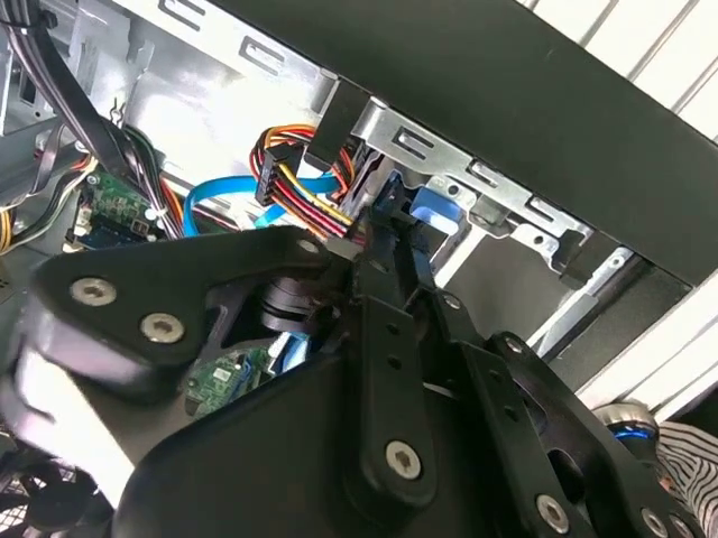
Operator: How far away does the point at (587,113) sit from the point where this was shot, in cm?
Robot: It's about 11.7 centimeters away.
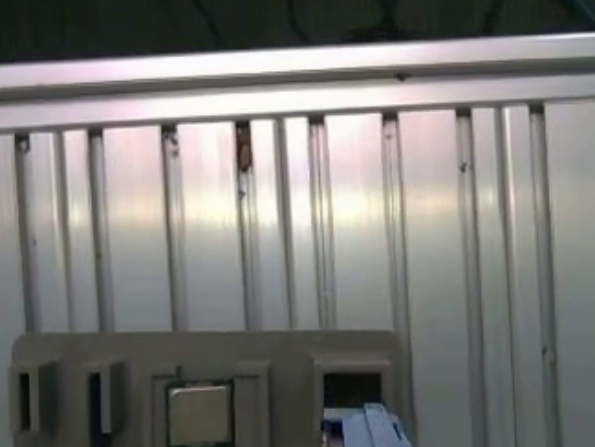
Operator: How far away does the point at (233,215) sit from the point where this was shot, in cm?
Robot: It's about 39.7 centimeters away.
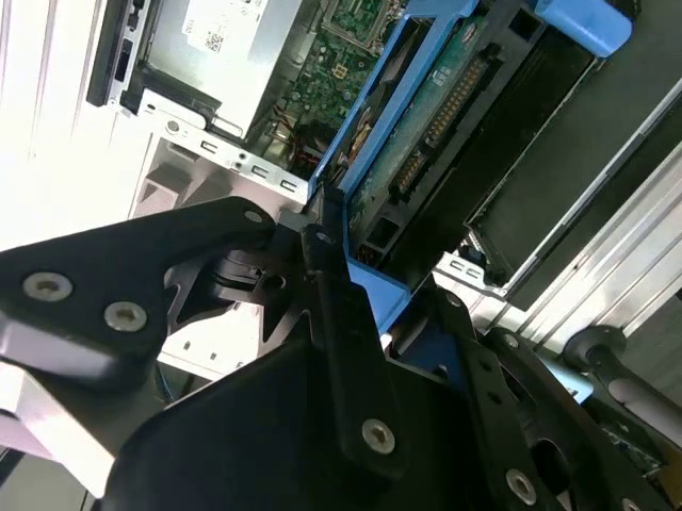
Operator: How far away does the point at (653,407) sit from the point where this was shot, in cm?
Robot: It's about 49.9 centimeters away.
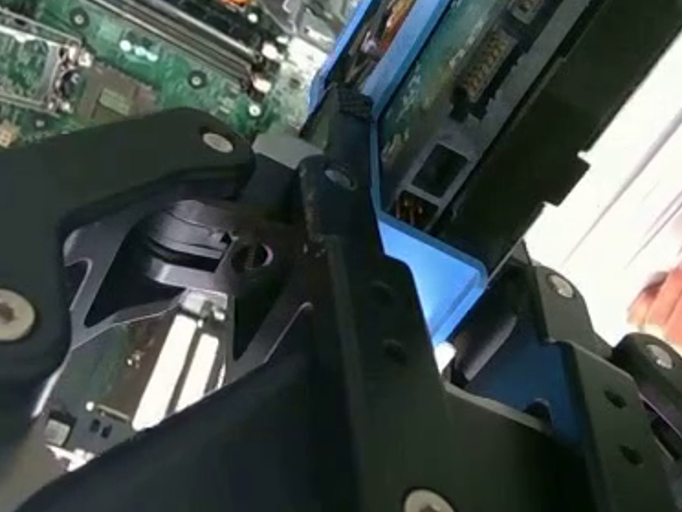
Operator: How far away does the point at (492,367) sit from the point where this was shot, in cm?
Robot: It's about 12.7 centimeters away.
